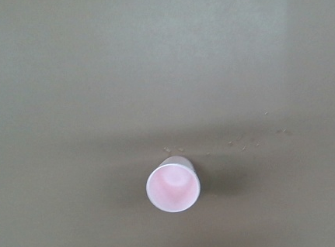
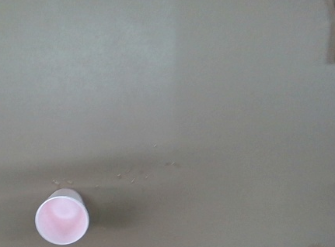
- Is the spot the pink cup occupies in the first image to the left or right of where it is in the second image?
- right
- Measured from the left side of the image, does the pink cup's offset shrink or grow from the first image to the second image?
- shrink
